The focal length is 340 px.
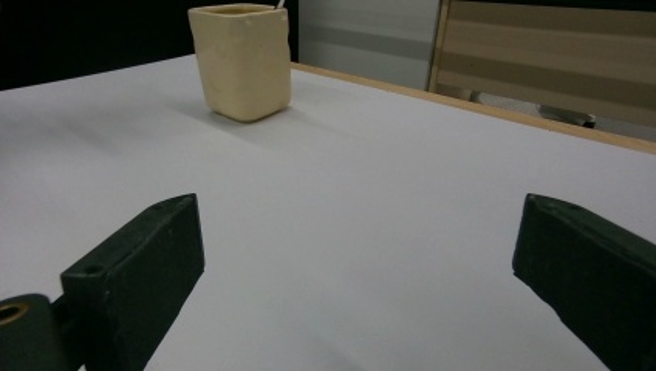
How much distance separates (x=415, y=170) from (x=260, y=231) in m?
0.143

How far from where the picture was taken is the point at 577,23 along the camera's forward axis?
1105mm

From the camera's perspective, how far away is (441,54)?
1439 mm

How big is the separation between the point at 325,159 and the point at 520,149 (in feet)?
0.618

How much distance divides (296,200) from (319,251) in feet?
0.187

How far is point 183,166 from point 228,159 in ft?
0.126

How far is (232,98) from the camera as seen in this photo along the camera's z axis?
1.155 ft

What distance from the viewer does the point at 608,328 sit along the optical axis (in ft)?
0.197

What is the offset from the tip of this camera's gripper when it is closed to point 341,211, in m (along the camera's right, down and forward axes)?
(0.001, 0.012, 0.127)

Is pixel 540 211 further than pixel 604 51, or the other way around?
pixel 604 51

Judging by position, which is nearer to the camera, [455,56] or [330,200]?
[330,200]

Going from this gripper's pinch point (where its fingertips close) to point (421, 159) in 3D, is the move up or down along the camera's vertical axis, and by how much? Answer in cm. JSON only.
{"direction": "up", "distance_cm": 2.9}

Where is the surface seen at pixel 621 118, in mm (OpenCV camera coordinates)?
(1018, -232, 1157)

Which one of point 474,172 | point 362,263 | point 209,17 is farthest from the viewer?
point 209,17

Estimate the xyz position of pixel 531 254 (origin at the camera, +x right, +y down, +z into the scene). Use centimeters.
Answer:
(4.6, 1.6, 7.5)

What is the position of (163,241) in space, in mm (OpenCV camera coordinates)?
(-36, 13, 74)

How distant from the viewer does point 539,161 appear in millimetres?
302

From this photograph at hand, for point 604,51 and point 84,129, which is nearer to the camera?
point 84,129

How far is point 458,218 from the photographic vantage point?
0.233 meters

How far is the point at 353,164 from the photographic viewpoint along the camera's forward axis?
0.296 m

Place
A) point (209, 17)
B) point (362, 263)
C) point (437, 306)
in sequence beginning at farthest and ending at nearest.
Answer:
point (209, 17) > point (362, 263) > point (437, 306)

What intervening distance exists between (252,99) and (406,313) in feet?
0.881

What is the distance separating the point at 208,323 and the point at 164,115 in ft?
0.991

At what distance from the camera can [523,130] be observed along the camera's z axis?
1.173 ft

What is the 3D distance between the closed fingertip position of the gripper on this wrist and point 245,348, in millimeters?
92

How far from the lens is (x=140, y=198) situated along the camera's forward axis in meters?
0.252

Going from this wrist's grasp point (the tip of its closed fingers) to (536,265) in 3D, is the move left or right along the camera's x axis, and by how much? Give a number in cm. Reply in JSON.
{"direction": "right", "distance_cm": 3.8}
